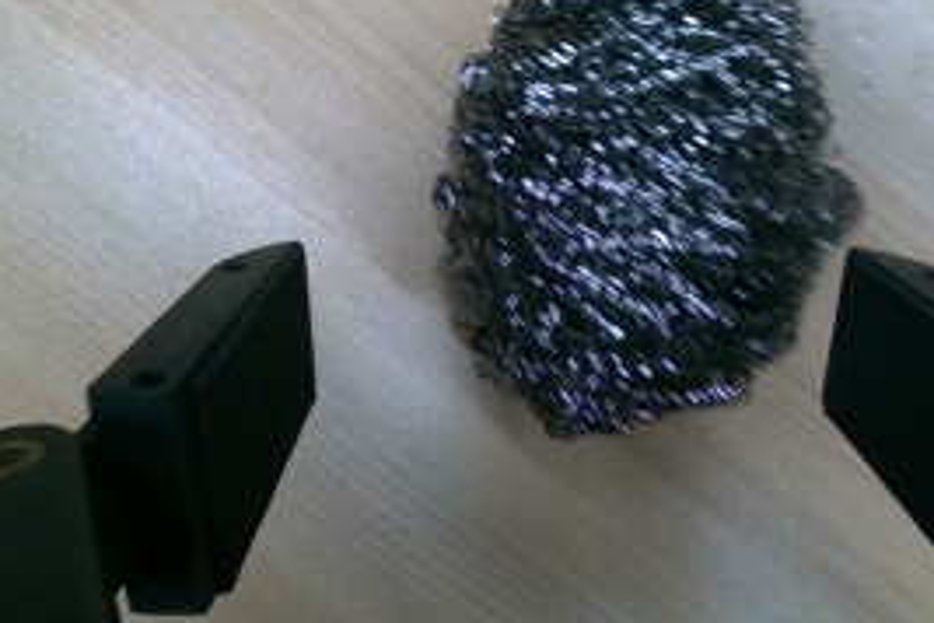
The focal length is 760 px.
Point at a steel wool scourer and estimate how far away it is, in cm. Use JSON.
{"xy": [641, 176], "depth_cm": 8.8}
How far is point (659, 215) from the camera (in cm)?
8.8
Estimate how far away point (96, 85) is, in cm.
14.1
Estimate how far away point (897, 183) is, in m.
0.129
